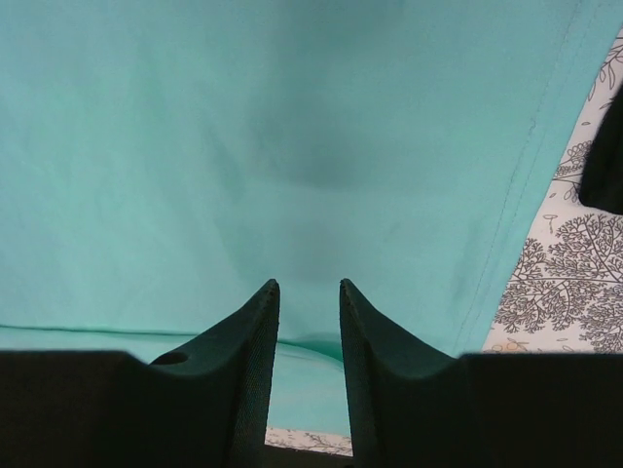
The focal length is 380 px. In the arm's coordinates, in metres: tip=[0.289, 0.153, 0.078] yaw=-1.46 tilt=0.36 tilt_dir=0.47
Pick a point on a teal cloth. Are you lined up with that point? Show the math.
Teal cloth: at (200, 150)
Going straight down, the gripper lands at: (325, 212)
Offset right in the picture ≈ -0.064 m
Offset up in the picture ≈ 0.032 m
Picture right, in the arm's axes = (cos(yaw), sin(yaw)) = (cos(-1.46), sin(-1.46)) = (0.111, -0.994)
Picture up, in the arm's axes = (-sin(yaw), cos(yaw)) = (0.994, 0.111)
Move = offset right · picture right + offset up · picture up = -0.064 · (0.111, -0.994) + 0.032 · (0.994, 0.111) = (0.025, 0.067) m
New position = tip + move = (0.289, 0.153) + (0.025, 0.067) = (0.314, 0.220) m
Distance to move = √(0.025² + 0.067²) = 0.072 m
Lined up (within 0.02 m)? 0.072 ≥ 0.02, so no
